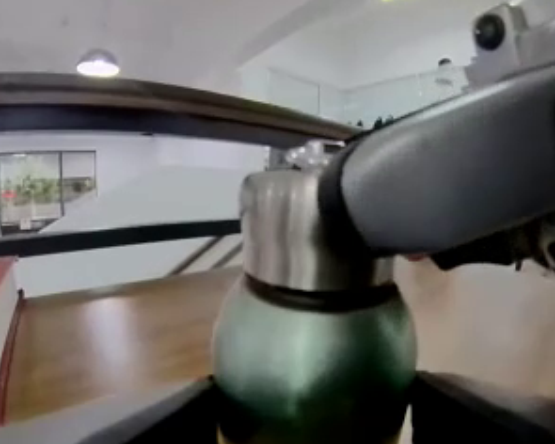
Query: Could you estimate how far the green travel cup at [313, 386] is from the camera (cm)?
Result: 7.2 cm.
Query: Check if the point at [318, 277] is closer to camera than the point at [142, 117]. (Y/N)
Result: Y
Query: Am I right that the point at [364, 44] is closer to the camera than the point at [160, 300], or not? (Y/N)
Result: N
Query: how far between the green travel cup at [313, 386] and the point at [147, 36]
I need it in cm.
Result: Approximately 468.2 cm.
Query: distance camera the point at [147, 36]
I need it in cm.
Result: Roughly 346.8 cm from the viewpoint.
